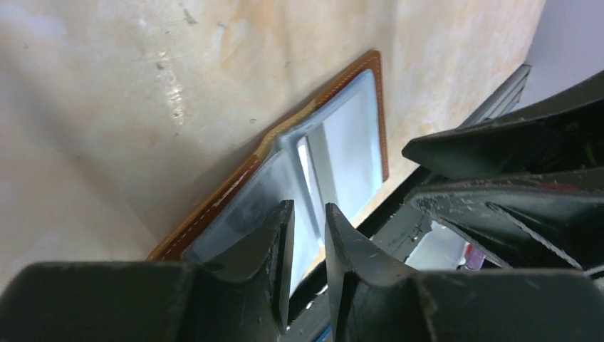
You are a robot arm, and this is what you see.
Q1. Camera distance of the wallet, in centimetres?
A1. 14

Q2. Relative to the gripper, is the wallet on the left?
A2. Yes

